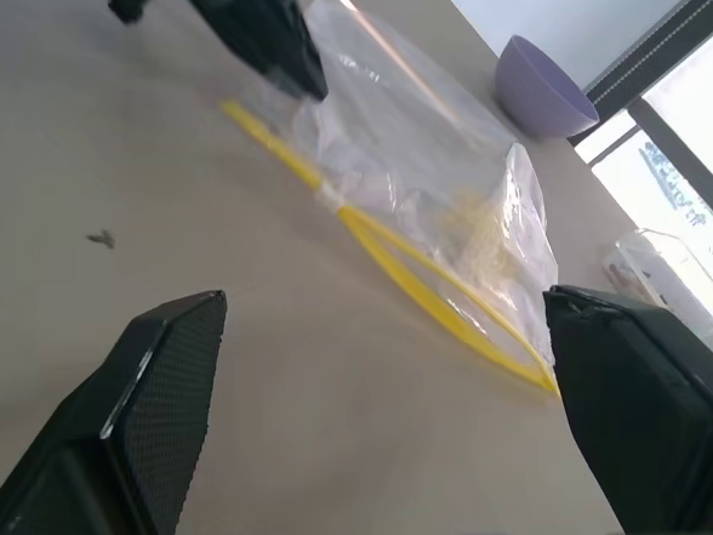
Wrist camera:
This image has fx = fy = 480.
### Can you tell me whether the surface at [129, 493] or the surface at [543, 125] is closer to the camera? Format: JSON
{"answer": "surface at [129, 493]"}

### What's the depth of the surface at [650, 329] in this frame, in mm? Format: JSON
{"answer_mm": 72}

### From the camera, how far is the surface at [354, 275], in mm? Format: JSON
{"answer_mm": 228}

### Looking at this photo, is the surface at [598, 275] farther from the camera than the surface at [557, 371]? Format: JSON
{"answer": true}

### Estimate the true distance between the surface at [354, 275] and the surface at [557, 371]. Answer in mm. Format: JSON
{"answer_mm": 140}

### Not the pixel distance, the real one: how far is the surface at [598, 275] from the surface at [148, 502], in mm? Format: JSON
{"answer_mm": 445}

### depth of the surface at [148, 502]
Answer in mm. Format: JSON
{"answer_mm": 64}

